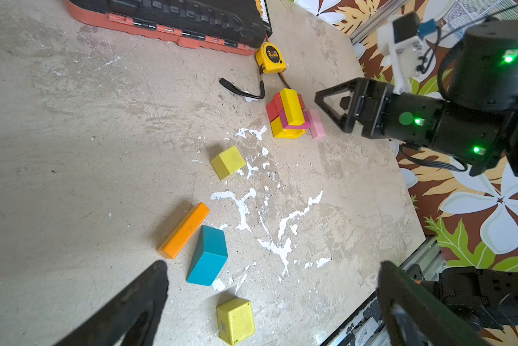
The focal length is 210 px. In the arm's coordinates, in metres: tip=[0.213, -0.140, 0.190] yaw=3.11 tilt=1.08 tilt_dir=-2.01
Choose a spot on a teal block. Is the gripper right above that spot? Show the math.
Teal block: pixel (206, 254)
Spot straight below the gripper: (167, 274)
Gap right in the image ≈ 0.029 m
Gap up in the image ≈ 0.017 m
Image right, in the arm's axes = (cos(yaw), sin(yaw)) = (cos(3.11), sin(3.11)) = (-1.000, 0.032)
Image up, in the arm's axes = (-sin(yaw), cos(yaw)) = (-0.032, -1.000)
Move = gap right * image right + gap up * image up = 0.029 * (-1.000, 0.032) + 0.017 * (-0.032, -1.000) = (-0.030, -0.016) m
Target = tip + move = (0.213, -0.140) + (-0.030, -0.016) = (0.183, -0.156) m
Length of the move = sqrt((-0.030)^2 + (-0.016)^2) = 0.034 m
Lined up (within 0.02 m)? 0.034 >= 0.02, so no
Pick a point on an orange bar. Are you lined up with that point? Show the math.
Orange bar: pixel (184, 231)
Spot straight below the gripper: (167, 274)
Gap right in the image ≈ 0.002 m
Gap up in the image ≈ 0.037 m
Image right, in the arm's axes = (cos(yaw), sin(yaw)) = (cos(3.11), sin(3.11)) = (-1.000, 0.032)
Image up, in the arm's axes = (-sin(yaw), cos(yaw)) = (-0.032, -1.000)
Move = gap right * image right + gap up * image up = 0.002 * (-1.000, 0.032) + 0.037 * (-0.032, -1.000) = (-0.003, -0.037) m
Target = tip + move = (0.213, -0.140) + (-0.003, -0.037) = (0.210, -0.177) m
Length of the move = sqrt((-0.003)^2 + (-0.037)^2) = 0.037 m
Lined up (within 0.02 m)? 0.037 >= 0.02, so no
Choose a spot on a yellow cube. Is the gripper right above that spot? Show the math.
Yellow cube: pixel (235, 319)
Spot straight below the gripper: (167, 274)
Gap right in the image ≈ 0.069 m
Gap up in the image ≈ -0.041 m
Image right, in the arm's axes = (cos(yaw), sin(yaw)) = (cos(3.11), sin(3.11)) = (-1.000, 0.032)
Image up, in the arm's axes = (-sin(yaw), cos(yaw)) = (-0.032, -1.000)
Move = gap right * image right + gap up * image up = 0.069 * (-1.000, 0.032) + (-0.041) * (-0.032, -1.000) = (-0.068, 0.043) m
Target = tip + move = (0.213, -0.140) + (-0.068, 0.043) = (0.145, -0.097) m
Length of the move = sqrt((-0.068)^2 + 0.043^2) = 0.080 m
Lined up (within 0.02 m)? 0.080 >= 0.02, so no
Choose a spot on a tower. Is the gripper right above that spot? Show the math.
Tower: pixel (287, 115)
Spot straight below the gripper: (167, 274)
Gap right in the image ≈ 0.128 m
Gap up in the image ≈ 0.217 m
Image right, in the arm's axes = (cos(yaw), sin(yaw)) = (cos(3.11), sin(3.11)) = (-1.000, 0.032)
Image up, in the arm's axes = (-sin(yaw), cos(yaw)) = (-0.032, -1.000)
Move = gap right * image right + gap up * image up = 0.128 * (-1.000, 0.032) + 0.217 * (-0.032, -1.000) = (-0.135, -0.213) m
Target = tip + move = (0.213, -0.140) + (-0.135, -0.213) = (0.078, -0.353) m
Length of the move = sqrt((-0.135)^2 + (-0.213)^2) = 0.252 m
Lined up (within 0.02 m)? 0.252 >= 0.02, so no
